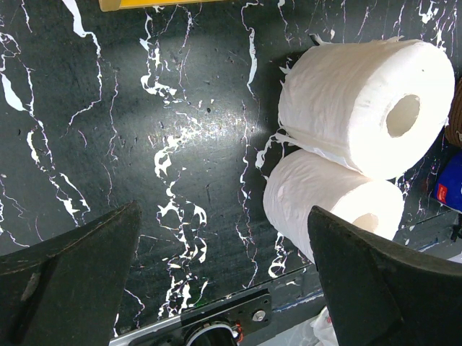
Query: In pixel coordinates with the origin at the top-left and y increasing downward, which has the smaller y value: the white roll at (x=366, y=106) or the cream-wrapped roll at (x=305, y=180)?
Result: the white roll
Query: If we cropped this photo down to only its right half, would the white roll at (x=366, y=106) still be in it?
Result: yes
